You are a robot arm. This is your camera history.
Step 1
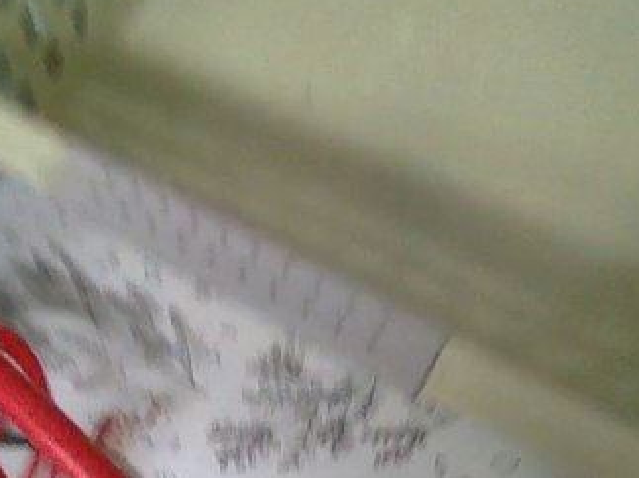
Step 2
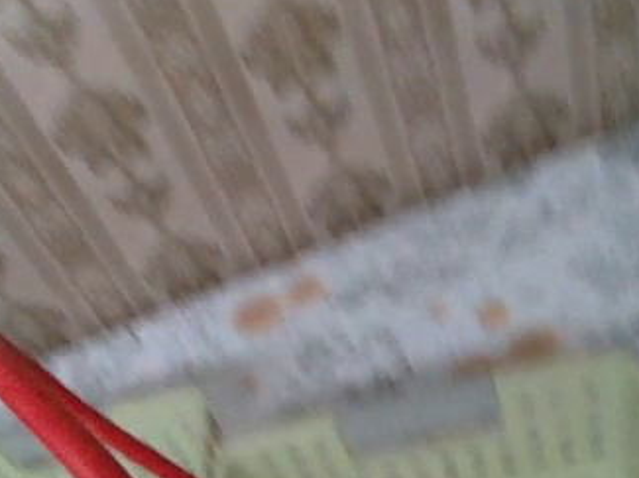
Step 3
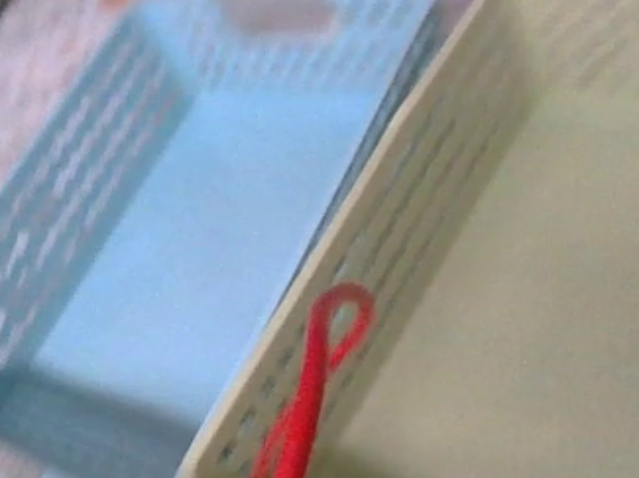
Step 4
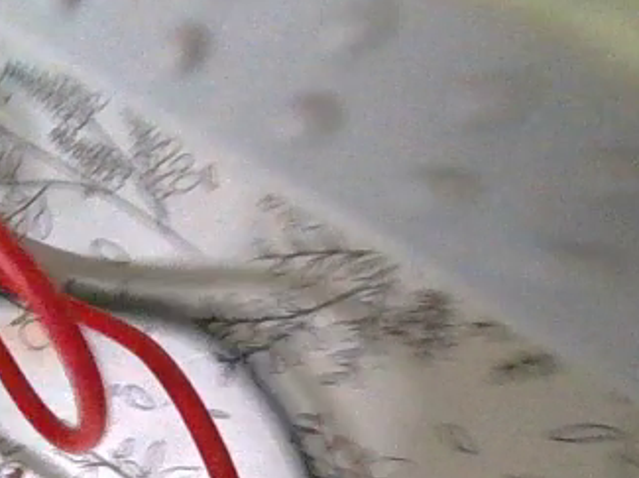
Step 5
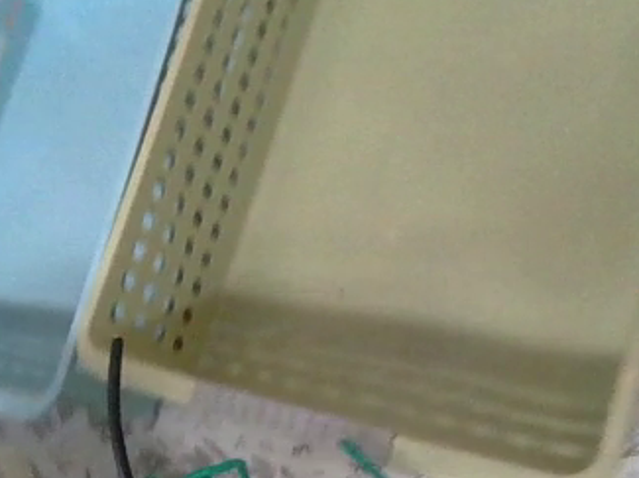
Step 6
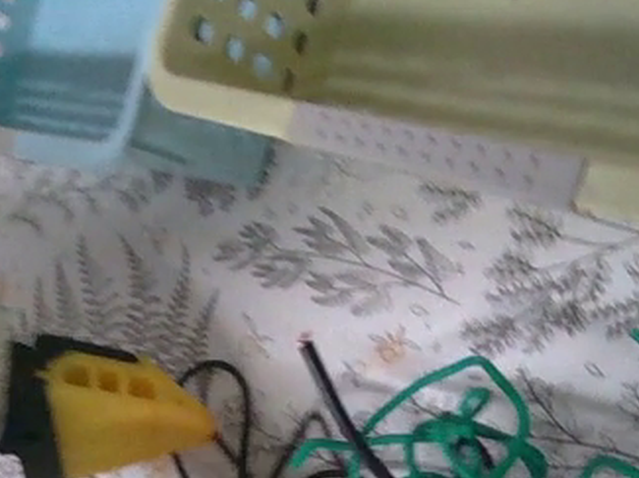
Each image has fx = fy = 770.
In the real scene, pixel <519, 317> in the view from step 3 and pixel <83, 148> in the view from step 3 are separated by 27.4 centimeters, point to point.
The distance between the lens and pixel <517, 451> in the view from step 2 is 39.8 centimeters.
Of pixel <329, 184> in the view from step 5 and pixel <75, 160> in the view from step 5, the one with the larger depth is pixel <75, 160> in the view from step 5.
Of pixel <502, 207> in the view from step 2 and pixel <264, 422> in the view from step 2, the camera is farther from pixel <502, 207> in the view from step 2.
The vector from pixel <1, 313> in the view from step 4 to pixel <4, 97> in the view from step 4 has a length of 3.5 centimeters.
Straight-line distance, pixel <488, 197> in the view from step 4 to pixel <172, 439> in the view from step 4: 6.1 centimeters.
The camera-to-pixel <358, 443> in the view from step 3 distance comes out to 34.1 centimeters.
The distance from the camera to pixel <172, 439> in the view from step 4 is 11.9 centimeters.
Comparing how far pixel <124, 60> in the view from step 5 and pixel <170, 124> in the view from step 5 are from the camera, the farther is pixel <124, 60> in the view from step 5.
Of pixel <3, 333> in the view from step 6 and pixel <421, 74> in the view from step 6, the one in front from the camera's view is pixel <3, 333> in the view from step 6.
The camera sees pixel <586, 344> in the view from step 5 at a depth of 31.2 centimeters.
